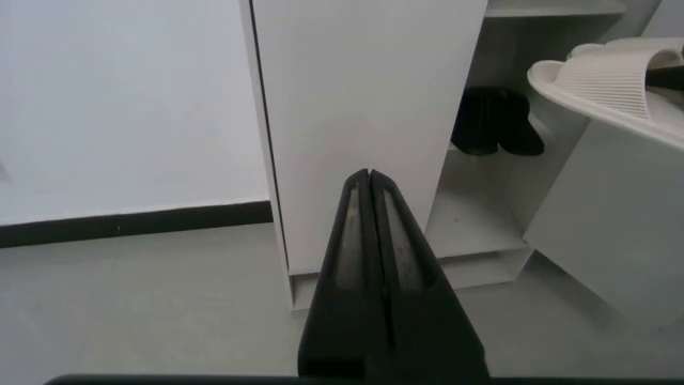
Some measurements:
Where in the image can you see the black slippers?
column 495, row 121

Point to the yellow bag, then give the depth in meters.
yellow bag not visible

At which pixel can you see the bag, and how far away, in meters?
not in frame

